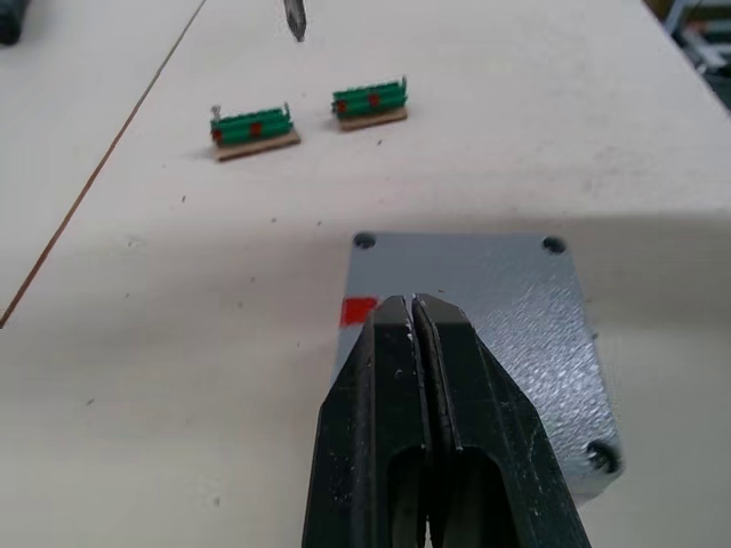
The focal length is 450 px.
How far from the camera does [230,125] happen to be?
264 millimetres

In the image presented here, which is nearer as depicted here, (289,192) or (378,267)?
(378,267)

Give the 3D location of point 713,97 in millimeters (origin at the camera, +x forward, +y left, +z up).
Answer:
(300, -236, 120)

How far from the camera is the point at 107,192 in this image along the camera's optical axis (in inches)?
10.38

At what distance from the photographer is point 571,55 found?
1.114 ft

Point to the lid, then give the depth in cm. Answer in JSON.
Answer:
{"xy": [504, 308], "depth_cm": 13.1}

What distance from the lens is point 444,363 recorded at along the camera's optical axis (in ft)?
0.222

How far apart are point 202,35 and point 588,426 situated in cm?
41.4

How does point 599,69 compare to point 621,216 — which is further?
point 599,69

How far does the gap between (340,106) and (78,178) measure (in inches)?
6.63

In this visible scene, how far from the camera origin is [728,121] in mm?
282

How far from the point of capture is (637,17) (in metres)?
0.380

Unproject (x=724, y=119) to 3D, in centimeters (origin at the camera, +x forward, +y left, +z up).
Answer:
(28.4, -23.1, 10.0)

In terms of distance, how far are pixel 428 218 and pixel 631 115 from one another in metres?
0.167

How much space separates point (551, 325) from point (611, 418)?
28 mm

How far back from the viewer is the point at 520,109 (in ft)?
0.970

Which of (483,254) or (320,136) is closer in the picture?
(483,254)

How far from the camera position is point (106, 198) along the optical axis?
261 mm
